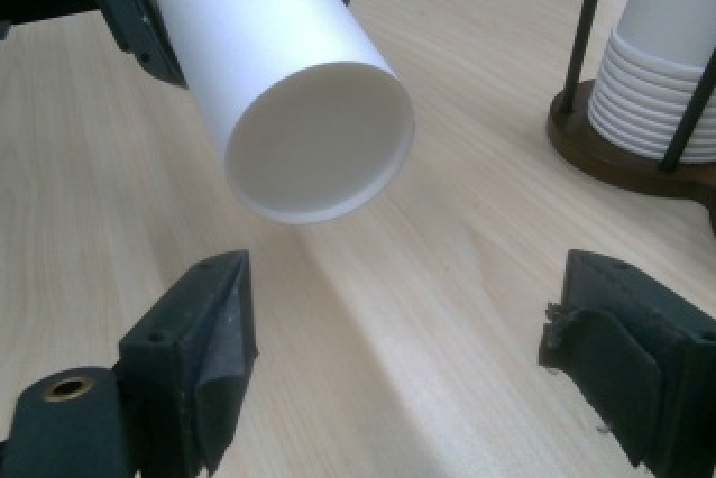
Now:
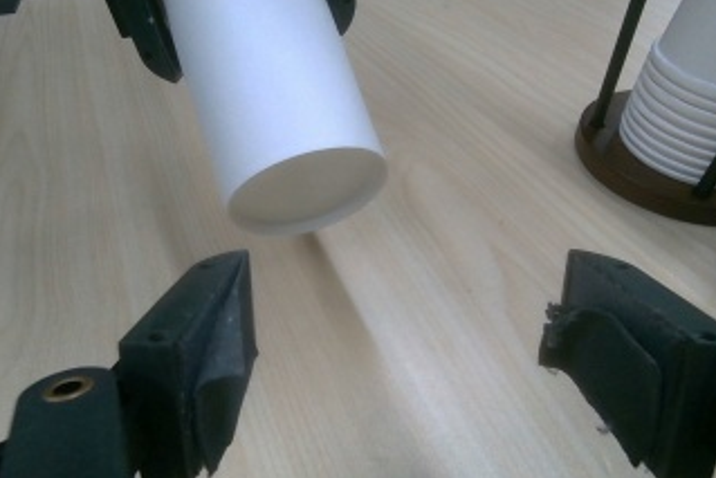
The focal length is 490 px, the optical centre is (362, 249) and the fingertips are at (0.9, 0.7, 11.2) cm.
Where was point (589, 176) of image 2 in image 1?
[560, 158]
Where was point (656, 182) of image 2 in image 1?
[624, 160]
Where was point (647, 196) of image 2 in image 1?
[616, 173]
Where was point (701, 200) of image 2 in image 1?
[667, 174]
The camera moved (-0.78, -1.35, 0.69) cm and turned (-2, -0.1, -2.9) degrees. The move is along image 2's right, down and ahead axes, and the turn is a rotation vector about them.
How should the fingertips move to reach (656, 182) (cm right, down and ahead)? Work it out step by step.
In image 1: (624, 160)
Lens distortion: small
With the camera's turn undone = (624, 160) rotated by (2, 0.1, 2.9) degrees = (631, 156)
Shift in y = 156 - 182 = -26 px
Pixels from centre = 156 - 249 = -93 px
Depth = (focal length · move down - pixels from centre · move ahead) / shift = (490 · (-1.35) - (-93) · 0.69) / (-26) = (-661.5 - (-64.17)) / (-26) = -597.33 / (-26) = 23.0 cm
Right of the camera = (x - centre x) · depth / focal length = (656 - 362) · 23.0 / 490 = 13.8 cm
Down from the camera = (y - centre y) · depth / focal length = (182 - 249) · 23.0 / 490 = -3.1 cm
Offset = (right, down, depth) - fingertips = (13.8, -3.1, 23.0) - (0.9, 0.7, 11.2) = (12.9, -3.8, 11.8) cm
Would the fingertips close on that exact spot? no
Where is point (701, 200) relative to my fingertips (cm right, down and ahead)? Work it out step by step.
In image 1: (667, 174)
Lens distortion: small
With the camera's turn undone = (667, 174) rotated by (2, 0.1, 2.9) degrees = (674, 172)
Shift in y = 172 - 200 = -28 px
Pixels from centre = 172 - 249 = -77 px
Depth = (focal length · move down - pixels from centre · move ahead) / shift = (490 · (-1.35) - (-77) · 0.69) / (-28) = (-661.5 - (-53.13)) / (-28) = -608.37 / (-28) = 21.7 cm
Right of the camera = (x - centre x) · depth / focal length = (701 - 362) · 21.7 / 490 = 15.0 cm
Down from the camera = (y - centre y) · depth / focal length = (200 - 249) · 21.7 / 490 = -2.2 cm
Offset = (right, down, depth) - fingertips = (15.0, -2.2, 21.7) - (0.9, 0.7, 11.2) = (14.1, -2.9, 10.5) cm
Would the fingertips close on that exact spot? no
